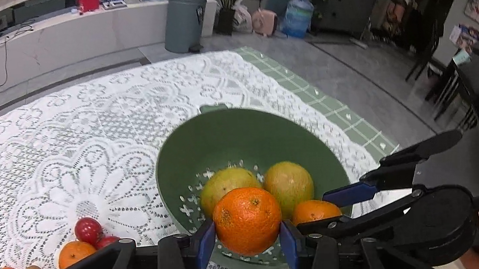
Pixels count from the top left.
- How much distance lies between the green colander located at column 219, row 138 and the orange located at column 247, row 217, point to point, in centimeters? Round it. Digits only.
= 18
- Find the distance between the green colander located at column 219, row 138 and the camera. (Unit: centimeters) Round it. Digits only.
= 31
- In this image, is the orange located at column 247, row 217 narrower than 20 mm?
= No
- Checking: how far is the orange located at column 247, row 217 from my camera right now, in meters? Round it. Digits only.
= 0.14
